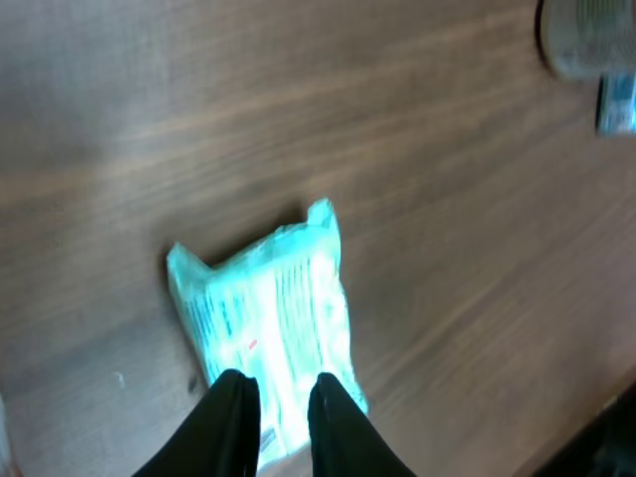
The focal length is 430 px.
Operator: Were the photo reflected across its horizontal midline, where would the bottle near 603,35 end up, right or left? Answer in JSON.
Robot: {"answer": "right"}
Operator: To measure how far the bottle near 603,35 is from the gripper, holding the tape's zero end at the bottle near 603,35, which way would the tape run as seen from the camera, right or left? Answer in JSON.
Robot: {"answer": "left"}
